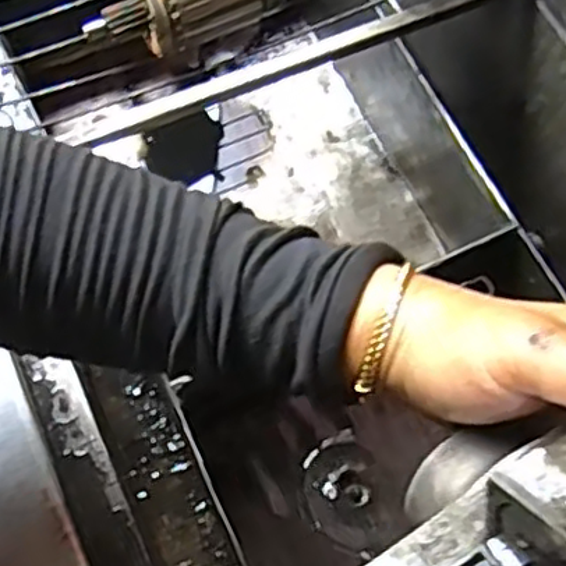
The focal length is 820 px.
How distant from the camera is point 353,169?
71.5 cm

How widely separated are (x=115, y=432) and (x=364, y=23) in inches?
13.67

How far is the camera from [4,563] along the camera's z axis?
0.397 m

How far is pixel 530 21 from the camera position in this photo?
600mm

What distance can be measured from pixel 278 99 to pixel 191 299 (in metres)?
0.464

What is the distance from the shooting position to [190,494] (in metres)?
0.611

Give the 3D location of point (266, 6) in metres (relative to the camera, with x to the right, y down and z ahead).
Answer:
(-0.011, -0.176, 0.520)

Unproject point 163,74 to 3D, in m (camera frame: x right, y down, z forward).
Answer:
(-0.080, -0.138, 0.536)

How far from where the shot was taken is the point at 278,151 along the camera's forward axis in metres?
0.722

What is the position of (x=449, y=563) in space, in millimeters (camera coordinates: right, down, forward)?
(46, 78, 236)

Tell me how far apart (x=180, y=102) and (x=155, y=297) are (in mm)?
252

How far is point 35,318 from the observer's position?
0.951ft

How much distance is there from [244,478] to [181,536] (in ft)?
0.204

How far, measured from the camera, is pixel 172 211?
0.295 meters

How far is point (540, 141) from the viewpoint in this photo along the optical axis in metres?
0.639

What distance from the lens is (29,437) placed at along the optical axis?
41.7 centimetres

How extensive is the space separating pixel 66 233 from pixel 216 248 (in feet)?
0.175

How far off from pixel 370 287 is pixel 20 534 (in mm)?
228
